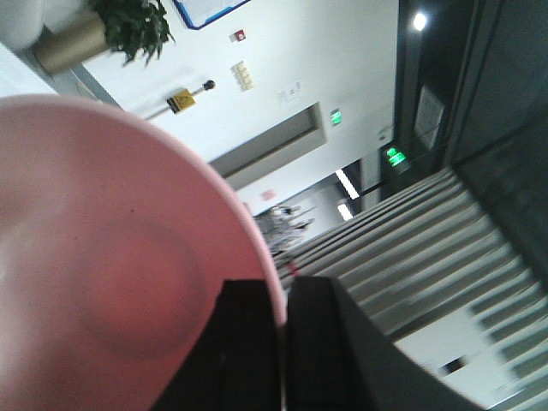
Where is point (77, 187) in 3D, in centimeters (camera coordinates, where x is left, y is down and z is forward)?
(6.9, -0.3, 15.0)

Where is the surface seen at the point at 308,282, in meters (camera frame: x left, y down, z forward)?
(-0.009, 0.022, 0.107)

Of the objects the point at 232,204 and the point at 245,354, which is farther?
the point at 232,204

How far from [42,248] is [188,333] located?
6.3 centimetres

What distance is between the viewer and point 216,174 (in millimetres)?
109

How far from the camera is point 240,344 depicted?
0.084 m

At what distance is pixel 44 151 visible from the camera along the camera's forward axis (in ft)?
0.440

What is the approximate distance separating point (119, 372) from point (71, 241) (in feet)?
0.171

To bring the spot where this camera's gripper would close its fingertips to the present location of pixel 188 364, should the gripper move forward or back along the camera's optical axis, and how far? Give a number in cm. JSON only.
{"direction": "back", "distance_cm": 3.8}

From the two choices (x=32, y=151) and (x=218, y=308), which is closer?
(x=218, y=308)

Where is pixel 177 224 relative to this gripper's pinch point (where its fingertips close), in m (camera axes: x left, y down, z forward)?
(0.037, -0.021, 0.036)

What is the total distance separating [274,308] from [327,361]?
0.066 ft

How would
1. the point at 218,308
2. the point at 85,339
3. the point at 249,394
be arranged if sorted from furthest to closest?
the point at 85,339 > the point at 218,308 > the point at 249,394

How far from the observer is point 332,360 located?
0.268 ft

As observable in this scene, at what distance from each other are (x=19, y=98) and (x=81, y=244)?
0.065m

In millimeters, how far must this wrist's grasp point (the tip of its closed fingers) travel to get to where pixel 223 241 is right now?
35

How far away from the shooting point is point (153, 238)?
6.23 inches

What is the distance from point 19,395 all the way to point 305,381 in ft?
0.410

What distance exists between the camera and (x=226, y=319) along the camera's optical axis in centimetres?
9.2

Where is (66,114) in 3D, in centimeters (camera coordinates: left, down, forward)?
(5.8, -2.3, 12.0)

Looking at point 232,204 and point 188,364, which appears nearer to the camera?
point 188,364

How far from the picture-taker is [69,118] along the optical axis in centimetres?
12.2

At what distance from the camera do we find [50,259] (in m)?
0.160

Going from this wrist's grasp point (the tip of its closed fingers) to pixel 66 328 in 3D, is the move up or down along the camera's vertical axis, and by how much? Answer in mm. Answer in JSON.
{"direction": "down", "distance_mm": 19}

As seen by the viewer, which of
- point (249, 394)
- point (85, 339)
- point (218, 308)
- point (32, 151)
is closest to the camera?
point (249, 394)

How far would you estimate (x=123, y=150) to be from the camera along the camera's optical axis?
13.5cm

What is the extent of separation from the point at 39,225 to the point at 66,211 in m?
0.011
